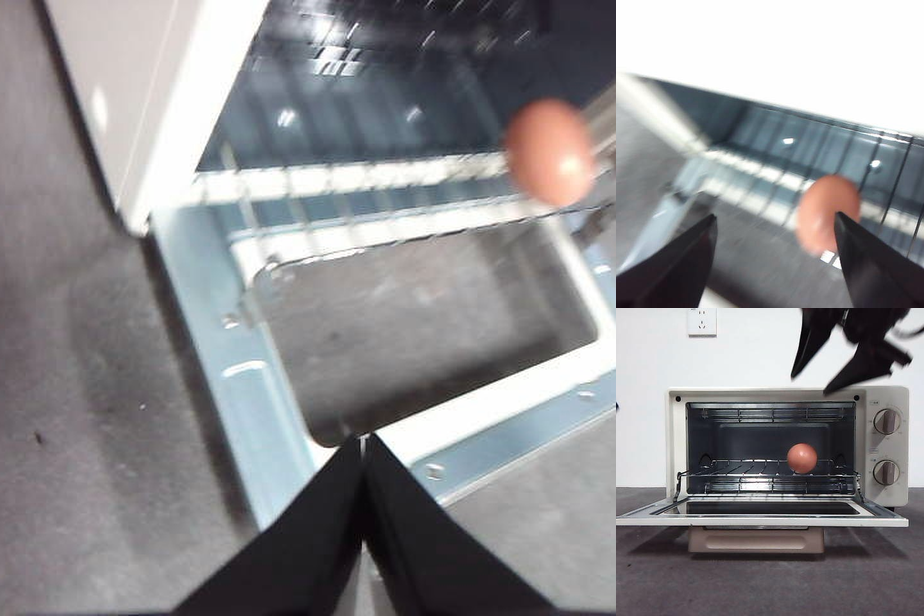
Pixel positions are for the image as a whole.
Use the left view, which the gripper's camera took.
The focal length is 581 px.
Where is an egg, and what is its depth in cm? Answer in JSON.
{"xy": [549, 153], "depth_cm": 32.8}
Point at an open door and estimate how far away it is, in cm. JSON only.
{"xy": [507, 425], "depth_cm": 30.5}
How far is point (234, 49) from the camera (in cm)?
17.7
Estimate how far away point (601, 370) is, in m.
0.36
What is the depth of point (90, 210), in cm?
28.4
